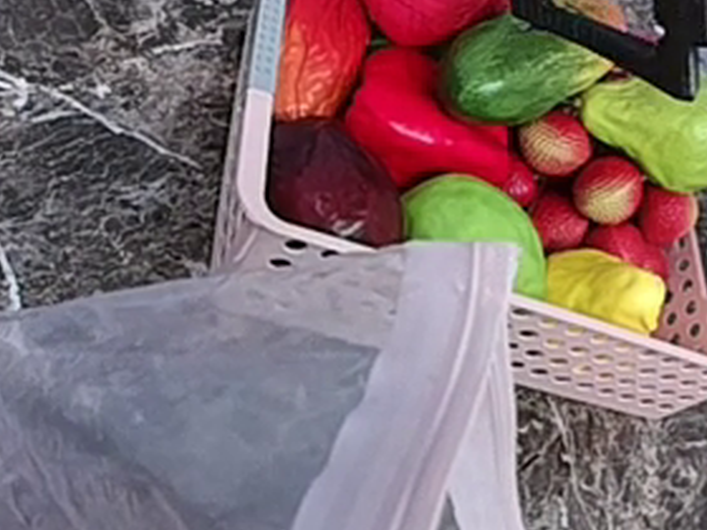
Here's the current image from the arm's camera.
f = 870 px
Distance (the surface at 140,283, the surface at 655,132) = 26.5 centimeters
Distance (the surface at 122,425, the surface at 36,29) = 23.3 centimeters
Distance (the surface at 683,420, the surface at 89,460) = 35.4 centimeters
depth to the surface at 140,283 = 36.8 centimeters
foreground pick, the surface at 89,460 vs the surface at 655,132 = The surface at 89,460
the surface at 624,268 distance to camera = 39.3 centimeters
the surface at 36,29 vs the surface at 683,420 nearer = The surface at 36,29
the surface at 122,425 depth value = 28.0 centimeters
